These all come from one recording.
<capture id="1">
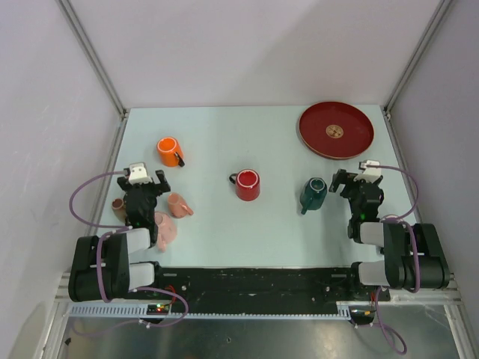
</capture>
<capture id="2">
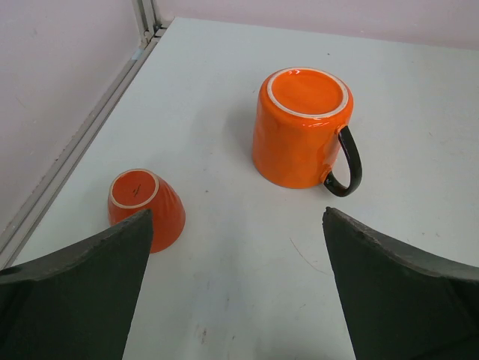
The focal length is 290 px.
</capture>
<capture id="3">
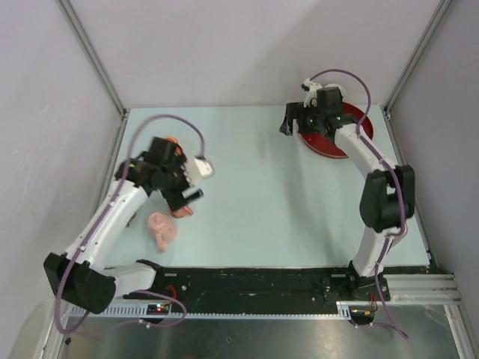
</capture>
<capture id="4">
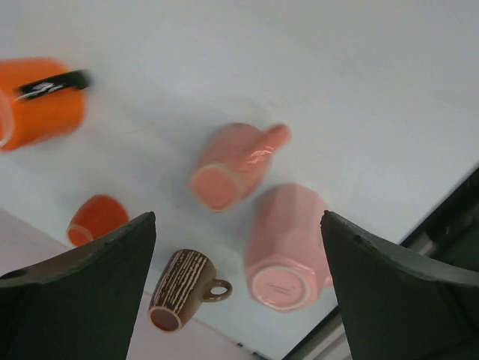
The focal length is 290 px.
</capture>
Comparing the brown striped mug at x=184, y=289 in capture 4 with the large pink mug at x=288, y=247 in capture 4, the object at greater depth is the brown striped mug.
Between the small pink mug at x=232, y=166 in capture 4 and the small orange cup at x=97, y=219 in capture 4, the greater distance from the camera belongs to the small orange cup.
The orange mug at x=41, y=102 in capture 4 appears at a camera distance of 278 millimetres.
